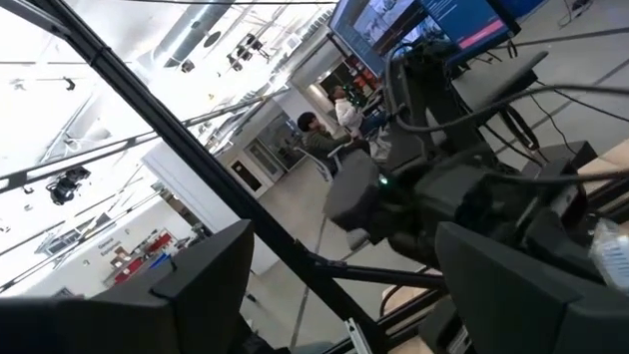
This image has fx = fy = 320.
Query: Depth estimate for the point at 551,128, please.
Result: 2438 millimetres, roughly.
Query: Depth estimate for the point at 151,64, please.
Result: 3637 millimetres, roughly.
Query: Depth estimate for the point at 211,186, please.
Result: 578 millimetres, roughly.
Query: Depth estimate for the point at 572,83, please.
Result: 2769 millimetres, roughly.
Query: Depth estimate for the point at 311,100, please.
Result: 5147 millimetres, roughly.
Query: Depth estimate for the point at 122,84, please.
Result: 539 millimetres, roughly.
